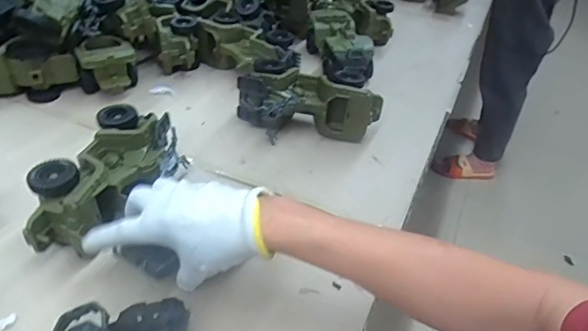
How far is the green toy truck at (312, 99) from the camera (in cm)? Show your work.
Opposite edges: (237, 108), (383, 105)
Physical span ≈ 20.4 cm
Span in the image = √((383 - 237)² + (108 - 105)²) = 146 px
Focal length ≈ 470 px
Depth = focal length · physical span / span in the image = 470 · 20.4 / 146 = 65.7 cm
